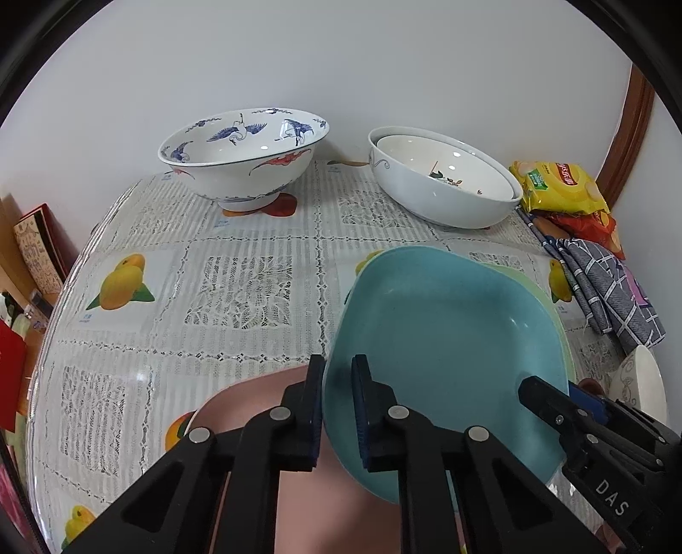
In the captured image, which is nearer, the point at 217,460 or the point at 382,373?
the point at 217,460

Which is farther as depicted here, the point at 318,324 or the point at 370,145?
the point at 370,145

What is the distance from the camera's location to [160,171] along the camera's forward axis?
11.92 inches

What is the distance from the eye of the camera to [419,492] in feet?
0.15

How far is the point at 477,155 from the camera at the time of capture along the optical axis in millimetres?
296

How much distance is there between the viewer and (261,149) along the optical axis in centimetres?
28.8

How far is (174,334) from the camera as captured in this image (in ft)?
0.54

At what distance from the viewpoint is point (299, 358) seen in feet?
0.54

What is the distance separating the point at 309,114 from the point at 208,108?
0.15 m

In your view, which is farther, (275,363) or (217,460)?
(275,363)

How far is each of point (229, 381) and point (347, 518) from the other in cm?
11.0

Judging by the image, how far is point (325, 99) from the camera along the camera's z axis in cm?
27.6

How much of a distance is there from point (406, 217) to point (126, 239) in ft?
1.04

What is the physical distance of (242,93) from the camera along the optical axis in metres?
0.25

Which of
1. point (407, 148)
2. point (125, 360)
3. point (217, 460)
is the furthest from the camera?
point (407, 148)

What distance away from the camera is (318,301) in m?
0.19

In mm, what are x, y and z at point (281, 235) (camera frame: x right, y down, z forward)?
(-51, -57, 235)

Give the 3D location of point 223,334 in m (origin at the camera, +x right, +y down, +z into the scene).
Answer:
(-0.079, 0.026, 0.169)

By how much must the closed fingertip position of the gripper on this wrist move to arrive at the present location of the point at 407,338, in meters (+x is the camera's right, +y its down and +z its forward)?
(0.040, -0.011, 0.014)

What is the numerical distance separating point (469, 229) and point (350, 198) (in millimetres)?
143

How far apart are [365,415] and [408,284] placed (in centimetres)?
10.3

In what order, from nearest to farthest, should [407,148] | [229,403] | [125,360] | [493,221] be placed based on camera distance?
[229,403]
[125,360]
[493,221]
[407,148]

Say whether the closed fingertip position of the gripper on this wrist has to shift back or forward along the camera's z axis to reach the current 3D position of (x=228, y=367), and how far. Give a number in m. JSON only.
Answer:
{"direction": "forward", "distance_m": 0.025}

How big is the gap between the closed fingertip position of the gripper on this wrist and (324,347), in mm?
42

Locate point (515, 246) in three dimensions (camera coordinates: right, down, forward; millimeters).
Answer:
(227, -65, 274)

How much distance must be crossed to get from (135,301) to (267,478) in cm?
20.2

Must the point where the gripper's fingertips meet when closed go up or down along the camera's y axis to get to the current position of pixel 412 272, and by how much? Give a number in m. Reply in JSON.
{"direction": "up", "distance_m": 0.050}
